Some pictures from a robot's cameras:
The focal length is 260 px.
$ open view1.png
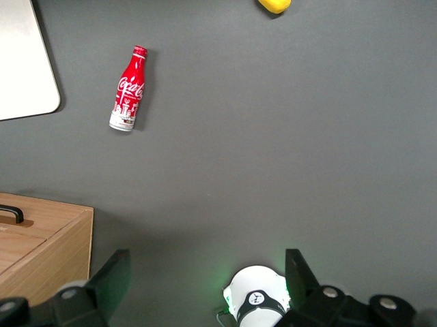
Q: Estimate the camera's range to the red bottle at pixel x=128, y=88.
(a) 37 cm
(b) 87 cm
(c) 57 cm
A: (c)
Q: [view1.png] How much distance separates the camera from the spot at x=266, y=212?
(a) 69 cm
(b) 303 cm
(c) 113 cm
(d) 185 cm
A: (a)
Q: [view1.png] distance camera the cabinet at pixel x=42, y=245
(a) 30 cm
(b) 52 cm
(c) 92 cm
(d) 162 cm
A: (b)
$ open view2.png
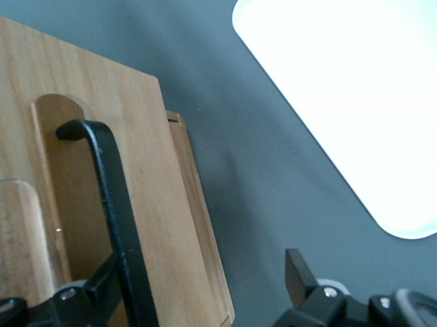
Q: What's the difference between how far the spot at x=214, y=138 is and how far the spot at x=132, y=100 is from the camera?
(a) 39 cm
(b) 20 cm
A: (b)
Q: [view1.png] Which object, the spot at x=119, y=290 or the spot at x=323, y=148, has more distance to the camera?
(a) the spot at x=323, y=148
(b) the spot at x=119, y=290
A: (a)
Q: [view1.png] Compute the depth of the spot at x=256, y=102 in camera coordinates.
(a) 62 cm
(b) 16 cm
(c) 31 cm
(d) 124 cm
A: (a)
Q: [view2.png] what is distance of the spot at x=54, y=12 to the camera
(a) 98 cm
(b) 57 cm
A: (b)
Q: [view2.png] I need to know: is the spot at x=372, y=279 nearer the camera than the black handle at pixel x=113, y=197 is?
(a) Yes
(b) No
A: (b)
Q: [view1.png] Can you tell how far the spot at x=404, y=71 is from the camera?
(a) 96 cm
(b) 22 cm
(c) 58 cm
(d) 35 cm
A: (c)
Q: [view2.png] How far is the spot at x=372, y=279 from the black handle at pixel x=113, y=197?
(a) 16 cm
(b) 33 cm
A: (b)
